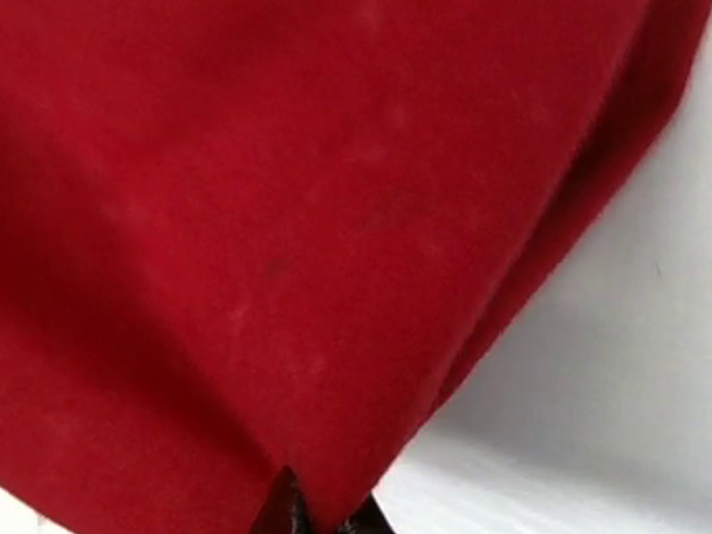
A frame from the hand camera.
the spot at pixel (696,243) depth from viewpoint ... 158 mm
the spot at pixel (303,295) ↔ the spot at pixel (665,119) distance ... 79 mm
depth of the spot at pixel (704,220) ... 157 mm
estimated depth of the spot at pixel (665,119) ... 153 mm
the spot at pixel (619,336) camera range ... 168 mm
